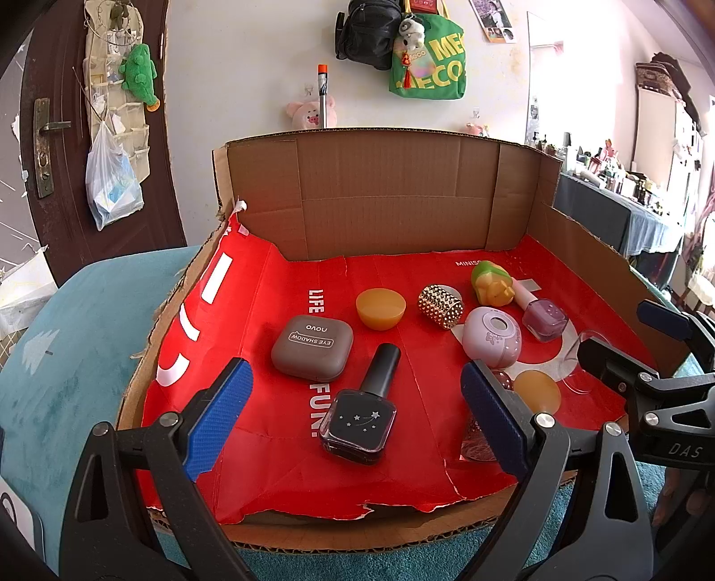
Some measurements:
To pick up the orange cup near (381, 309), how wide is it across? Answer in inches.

About 1.4 in, judging by the image.

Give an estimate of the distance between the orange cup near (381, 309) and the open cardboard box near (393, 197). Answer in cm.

Just about 12.6 cm.

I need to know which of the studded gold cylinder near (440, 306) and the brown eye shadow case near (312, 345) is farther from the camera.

The studded gold cylinder is the farther one.

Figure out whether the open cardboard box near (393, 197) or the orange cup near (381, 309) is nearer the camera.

The orange cup is nearer the lens.

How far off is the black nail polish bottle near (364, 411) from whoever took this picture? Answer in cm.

The camera is 12.9 cm from the black nail polish bottle near (364, 411).

